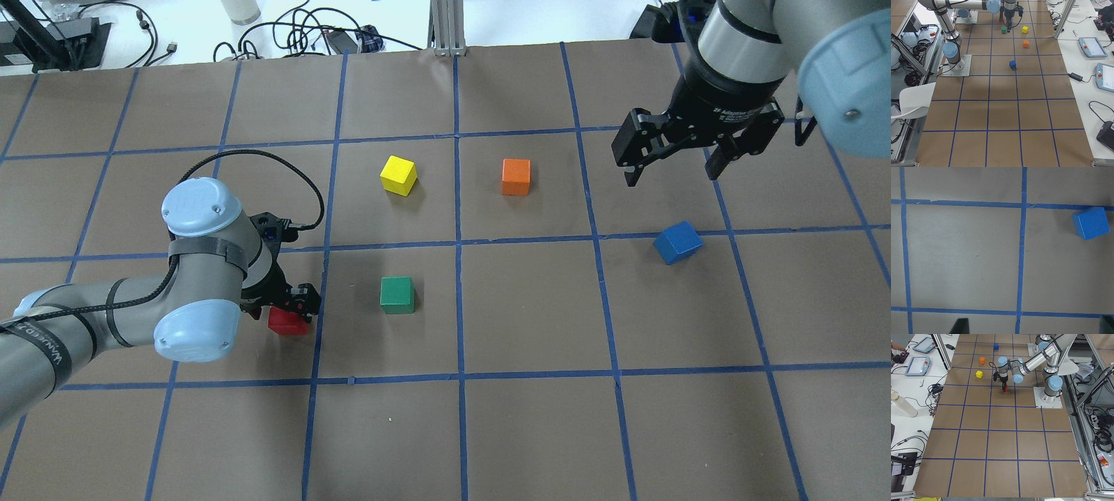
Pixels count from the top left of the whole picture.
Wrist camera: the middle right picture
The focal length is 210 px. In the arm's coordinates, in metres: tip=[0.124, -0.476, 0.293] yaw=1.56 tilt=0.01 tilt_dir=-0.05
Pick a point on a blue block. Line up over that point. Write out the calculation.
Blue block: pixel (1091, 223)
Where the gripper would land: (1023, 254)
Offset right in the picture ≈ 0.124 m
Offset up in the picture ≈ 0.064 m
Picture right, in the arm's axes = (cos(yaw), sin(yaw)) = (cos(1.56), sin(1.56)) = (0.011, 1.000)
Picture up, in the arm's axes = (-sin(yaw), cos(yaw)) = (-1.000, 0.011)
Move = offset right * picture right + offset up * picture up = 0.124 * (0.011, 1.000) + 0.064 * (-1.000, 0.011) = (-0.063, 0.125) m
New position = tip + move = (0.124, -0.476) + (-0.063, 0.125) = (0.061, -0.351) m
Length of the move = sqrt((-0.063)^2 + 0.125^2) = 0.140 m
Already lined up (within 0.02 m)? 0.140 >= 0.02, so no
